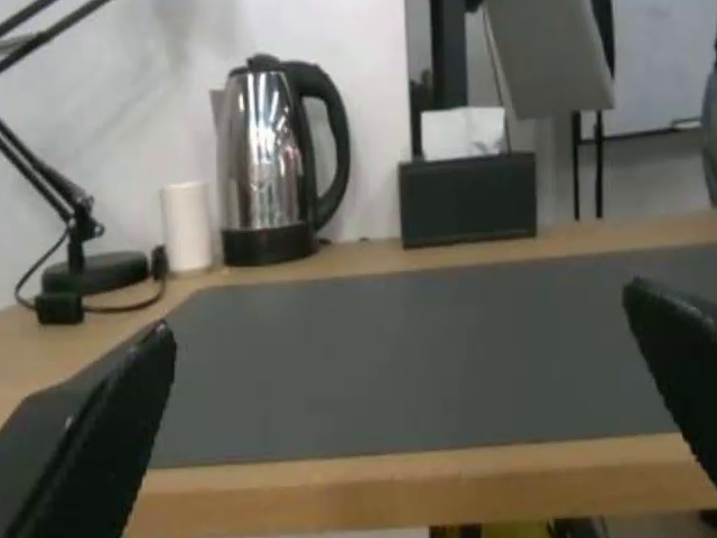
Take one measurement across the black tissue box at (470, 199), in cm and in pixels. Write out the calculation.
Real span ≈ 20.1 cm
Endpoints: (400, 205), (535, 194)
Span in pixels = √((535 - 400)² + (205 - 194)²) = 135 px
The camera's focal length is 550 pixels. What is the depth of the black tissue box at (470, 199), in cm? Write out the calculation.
Distance from the camera = focal length · real span / span in pixels = 550 · 20.1 / 135 = 81.9 cm
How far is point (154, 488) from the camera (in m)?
0.269
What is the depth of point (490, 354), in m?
0.393
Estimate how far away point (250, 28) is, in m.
0.914
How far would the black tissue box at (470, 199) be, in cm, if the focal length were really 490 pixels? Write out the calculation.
Distance from the camera = focal length · real span / span in pixels = 490 · 20.1 / 135 = 73.0 cm
